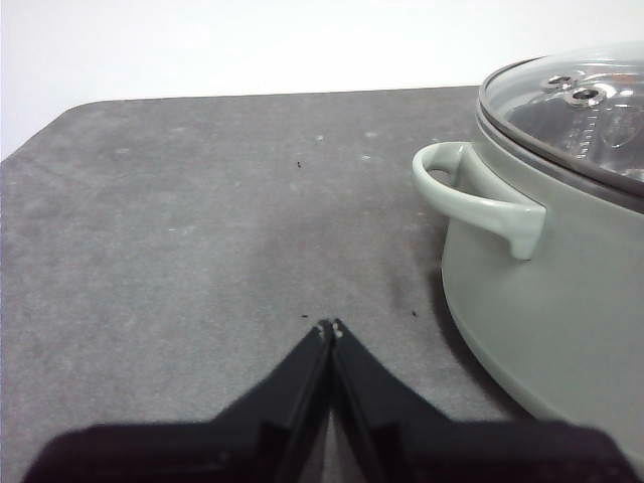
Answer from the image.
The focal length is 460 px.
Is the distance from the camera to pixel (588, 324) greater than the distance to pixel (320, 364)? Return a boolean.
true
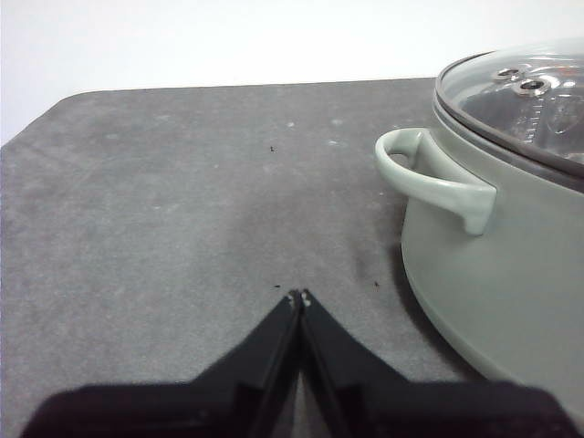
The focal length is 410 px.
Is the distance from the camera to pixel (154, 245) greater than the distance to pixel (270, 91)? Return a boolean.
false
